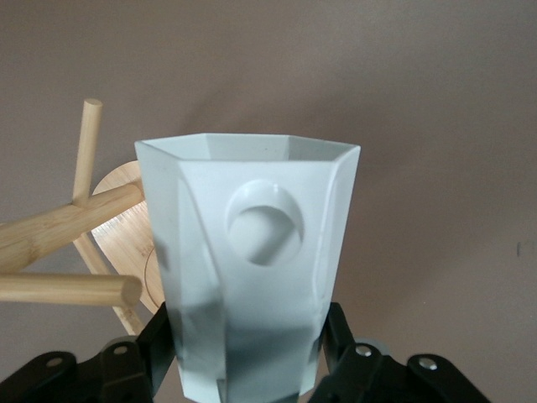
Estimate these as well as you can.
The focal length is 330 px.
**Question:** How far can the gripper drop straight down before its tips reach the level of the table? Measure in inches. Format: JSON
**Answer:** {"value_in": 8.9}

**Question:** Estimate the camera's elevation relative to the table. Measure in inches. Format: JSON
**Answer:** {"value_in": 14.9}

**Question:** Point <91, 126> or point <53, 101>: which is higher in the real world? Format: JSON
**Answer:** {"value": "point <91, 126>"}

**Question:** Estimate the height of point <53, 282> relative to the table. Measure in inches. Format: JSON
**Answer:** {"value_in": 10.9}

